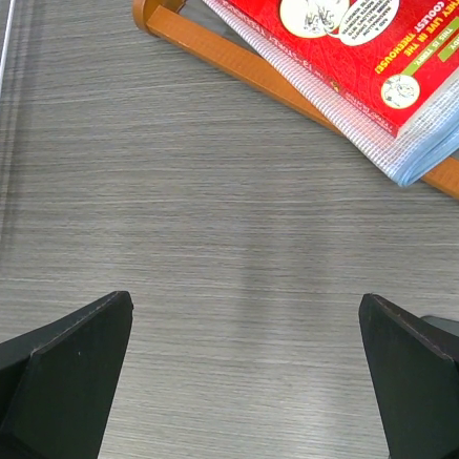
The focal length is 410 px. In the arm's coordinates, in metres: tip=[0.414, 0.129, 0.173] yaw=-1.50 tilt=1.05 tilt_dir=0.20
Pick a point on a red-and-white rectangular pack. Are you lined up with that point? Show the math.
Red-and-white rectangular pack: pixel (386, 42)
Spot straight below the gripper: (292, 310)
Offset right in the image ~ 0.068 m
Offset up in the image ~ 0.170 m
Image right, in the arm's axes = (cos(yaw), sin(yaw)) = (cos(-1.50), sin(-1.50)) = (0.071, -0.997)
Image up, in the arm's axes = (-sin(yaw), cos(yaw)) = (0.997, 0.071)
Move = offset right * image right + offset up * image up = 0.068 * (0.071, -0.997) + 0.170 * (0.997, 0.071) = (0.174, -0.056) m
Goal = tip + move = (0.414, 0.129) + (0.174, -0.056) = (0.588, 0.073) m
Distance to move = sqrt(0.174**2 + (-0.056)**2) = 0.183 m
Lined up (within 0.02 m)? 0.183 >= 0.02, so no
